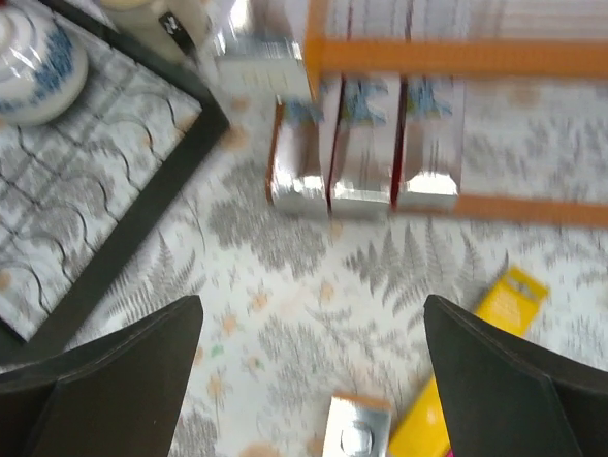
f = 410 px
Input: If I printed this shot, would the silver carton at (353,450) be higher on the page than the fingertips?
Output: No.
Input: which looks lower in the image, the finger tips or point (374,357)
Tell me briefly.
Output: In the image, point (374,357) appears lower than the finger tips.
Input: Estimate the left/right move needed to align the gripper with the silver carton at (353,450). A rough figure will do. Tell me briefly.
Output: Probably 3 cm right.
